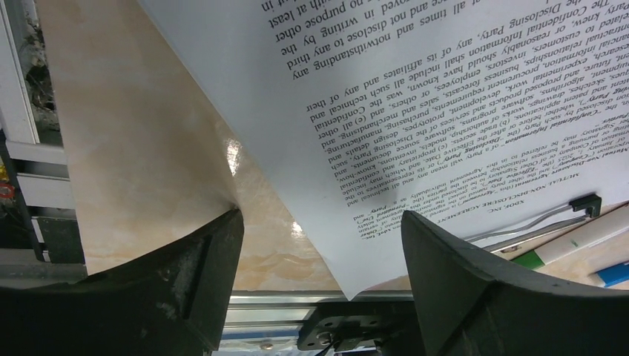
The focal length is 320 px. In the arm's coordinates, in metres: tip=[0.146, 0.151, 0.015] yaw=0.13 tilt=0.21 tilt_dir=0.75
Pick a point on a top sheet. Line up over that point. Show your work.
Top sheet: pixel (348, 282)
Where the gripper would land: (317, 208)
Offset right in the image ~ 0.022 m
Offset up in the image ~ -0.078 m
Image right, in the arm's axes = (cos(yaw), sin(yaw)) = (cos(0.13), sin(0.13)) = (0.992, 0.130)
Image up, in the arm's axes = (-sin(yaw), cos(yaw)) = (-0.130, 0.992)
Move = offset right * image right + offset up * image up = 0.022 * (0.992, 0.130) + (-0.078) * (-0.130, 0.992) = (0.032, -0.075) m
Target = tip + move = (0.146, 0.151) + (0.032, -0.075) = (0.178, 0.076) m
Length of the move = sqrt(0.032**2 + (-0.075)**2) = 0.082 m
Lined up before moving (within 0.02 m)? 0.082 >= 0.02, so no
